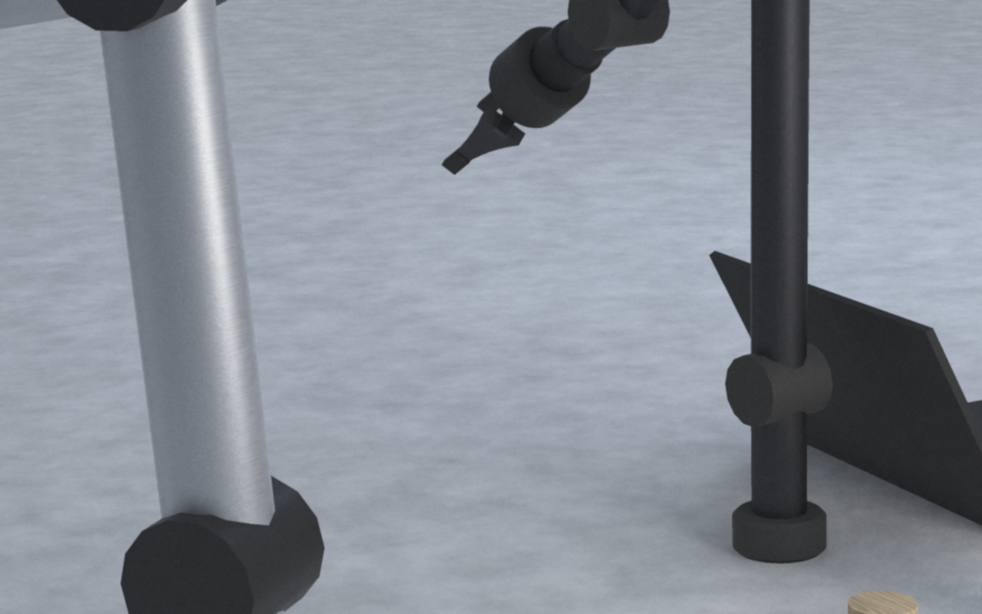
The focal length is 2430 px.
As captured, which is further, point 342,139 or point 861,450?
point 342,139

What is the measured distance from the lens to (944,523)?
7.019 feet

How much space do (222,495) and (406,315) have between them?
4.286ft

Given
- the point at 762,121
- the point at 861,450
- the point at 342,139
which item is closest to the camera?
the point at 762,121

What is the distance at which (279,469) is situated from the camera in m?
2.359

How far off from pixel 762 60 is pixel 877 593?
1.443ft

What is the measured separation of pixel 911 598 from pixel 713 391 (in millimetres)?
752

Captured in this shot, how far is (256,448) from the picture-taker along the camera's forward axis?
5.477ft

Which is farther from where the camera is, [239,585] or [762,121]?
[762,121]

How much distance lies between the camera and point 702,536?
212.8 centimetres

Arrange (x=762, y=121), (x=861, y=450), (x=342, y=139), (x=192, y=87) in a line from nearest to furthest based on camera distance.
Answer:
(x=192, y=87), (x=762, y=121), (x=861, y=450), (x=342, y=139)

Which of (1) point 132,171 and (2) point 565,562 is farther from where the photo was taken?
(2) point 565,562

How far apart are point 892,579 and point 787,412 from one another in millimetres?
162

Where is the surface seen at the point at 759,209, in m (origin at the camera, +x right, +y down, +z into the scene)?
(0.221, -0.081, 2.002)

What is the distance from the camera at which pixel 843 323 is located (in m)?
2.125

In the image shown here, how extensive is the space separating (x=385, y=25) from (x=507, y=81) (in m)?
3.619

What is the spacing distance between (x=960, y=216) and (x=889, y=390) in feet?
4.436

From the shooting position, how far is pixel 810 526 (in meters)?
2.048

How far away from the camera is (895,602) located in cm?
183.8

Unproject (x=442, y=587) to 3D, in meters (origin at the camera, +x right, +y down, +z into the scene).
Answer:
(-0.041, 0.233, 2.022)

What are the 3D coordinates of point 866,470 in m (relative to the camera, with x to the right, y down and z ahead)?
(0.353, 0.153, 2.287)

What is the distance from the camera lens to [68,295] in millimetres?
3122

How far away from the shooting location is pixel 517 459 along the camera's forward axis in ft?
7.763
